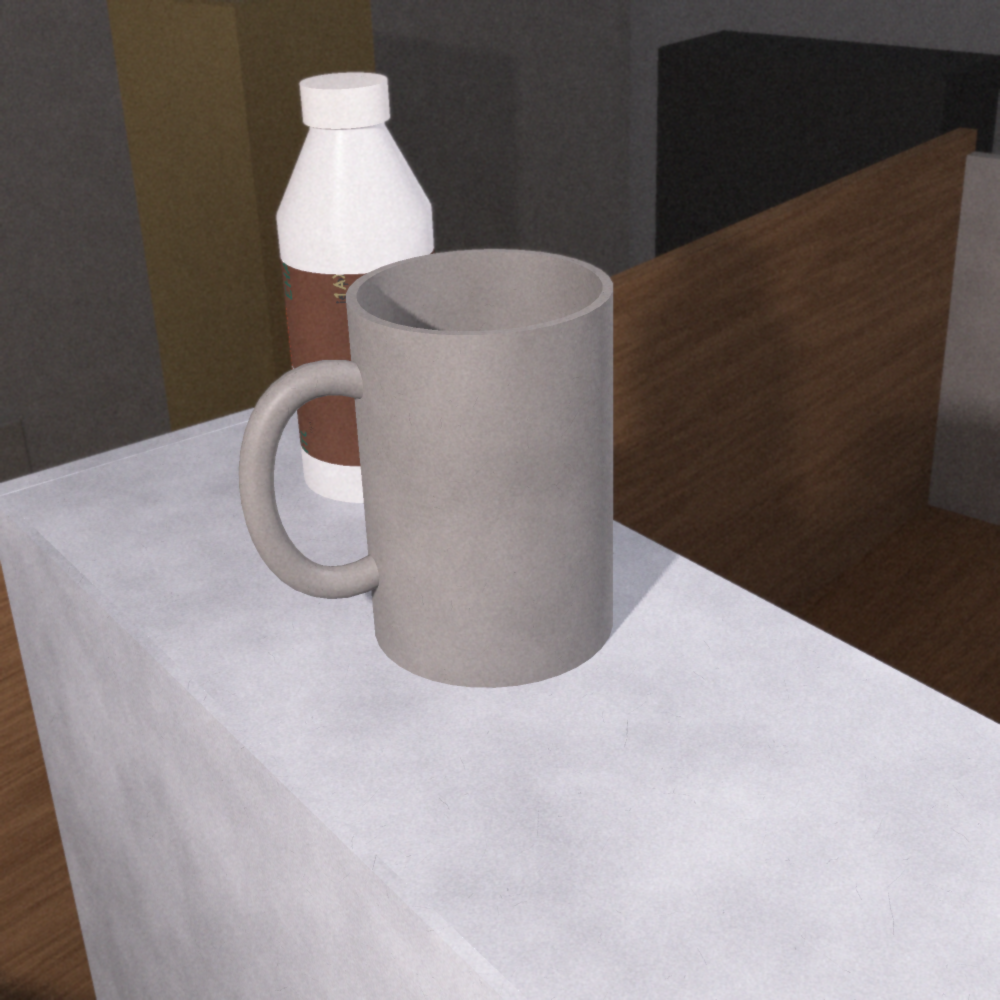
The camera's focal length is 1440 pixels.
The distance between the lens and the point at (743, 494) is 140.0 centimetres.
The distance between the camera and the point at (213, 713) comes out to 41.6 centimetres.
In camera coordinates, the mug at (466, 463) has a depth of 39.0 centimetres.
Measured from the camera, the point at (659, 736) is 39.9 centimetres away.
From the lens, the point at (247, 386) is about 183.5 centimetres away.
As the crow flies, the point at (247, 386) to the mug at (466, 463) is 148.5 centimetres.
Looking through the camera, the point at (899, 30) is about 404.0 centimetres away.
